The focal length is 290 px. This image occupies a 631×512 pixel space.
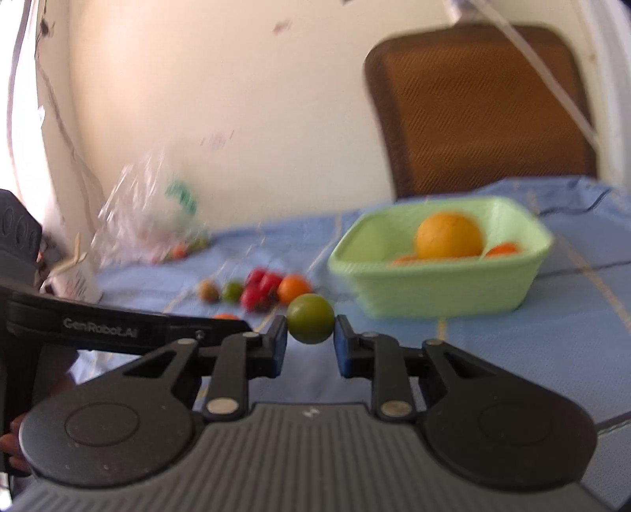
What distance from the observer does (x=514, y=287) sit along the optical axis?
16.7cm

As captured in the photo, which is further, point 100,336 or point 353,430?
point 100,336

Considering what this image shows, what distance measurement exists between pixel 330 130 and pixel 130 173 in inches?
16.67

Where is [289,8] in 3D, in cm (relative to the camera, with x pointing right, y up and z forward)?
(-3.4, 43.4, 39.1)

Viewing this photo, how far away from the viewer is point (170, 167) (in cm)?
59.3

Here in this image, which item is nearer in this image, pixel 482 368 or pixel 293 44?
pixel 482 368

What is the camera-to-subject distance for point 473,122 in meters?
0.359

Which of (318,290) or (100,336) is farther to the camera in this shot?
(318,290)

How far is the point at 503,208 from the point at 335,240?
0.259m

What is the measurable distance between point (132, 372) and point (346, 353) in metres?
0.071

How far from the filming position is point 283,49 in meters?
0.431

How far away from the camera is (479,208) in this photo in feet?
0.940

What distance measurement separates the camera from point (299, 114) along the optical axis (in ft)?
1.558

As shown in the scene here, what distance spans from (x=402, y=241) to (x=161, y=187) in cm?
52.4

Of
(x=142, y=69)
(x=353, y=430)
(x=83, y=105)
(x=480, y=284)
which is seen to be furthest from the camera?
(x=83, y=105)

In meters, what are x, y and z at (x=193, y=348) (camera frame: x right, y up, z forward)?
(-0.037, -0.031, 0.085)

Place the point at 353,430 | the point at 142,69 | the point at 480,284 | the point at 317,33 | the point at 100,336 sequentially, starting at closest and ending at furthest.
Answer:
the point at 353,430
the point at 100,336
the point at 480,284
the point at 317,33
the point at 142,69

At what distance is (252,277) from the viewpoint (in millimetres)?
326

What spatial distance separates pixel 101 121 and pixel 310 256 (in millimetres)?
775

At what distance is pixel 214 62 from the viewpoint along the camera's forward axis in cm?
48.1

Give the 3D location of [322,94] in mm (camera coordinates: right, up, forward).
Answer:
(23, 265, 446)

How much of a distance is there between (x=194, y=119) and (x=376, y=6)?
1.400ft

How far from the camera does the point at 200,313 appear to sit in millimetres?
312
